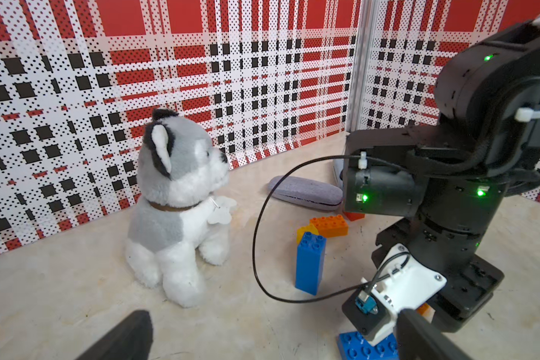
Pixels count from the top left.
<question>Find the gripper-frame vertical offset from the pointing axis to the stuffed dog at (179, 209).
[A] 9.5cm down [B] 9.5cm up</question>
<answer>[A]</answer>
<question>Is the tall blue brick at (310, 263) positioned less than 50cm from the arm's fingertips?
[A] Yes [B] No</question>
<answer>[A]</answer>
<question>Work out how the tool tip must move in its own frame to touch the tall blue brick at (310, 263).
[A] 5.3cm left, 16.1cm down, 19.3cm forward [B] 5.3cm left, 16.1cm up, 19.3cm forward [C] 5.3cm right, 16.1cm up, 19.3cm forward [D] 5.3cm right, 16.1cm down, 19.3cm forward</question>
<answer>[D]</answer>
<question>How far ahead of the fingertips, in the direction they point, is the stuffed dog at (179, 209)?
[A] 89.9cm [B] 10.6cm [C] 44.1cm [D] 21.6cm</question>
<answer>[D]</answer>
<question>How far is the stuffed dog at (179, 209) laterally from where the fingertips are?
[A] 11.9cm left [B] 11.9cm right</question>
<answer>[A]</answer>
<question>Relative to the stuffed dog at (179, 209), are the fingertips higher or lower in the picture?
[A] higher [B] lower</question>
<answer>[B]</answer>
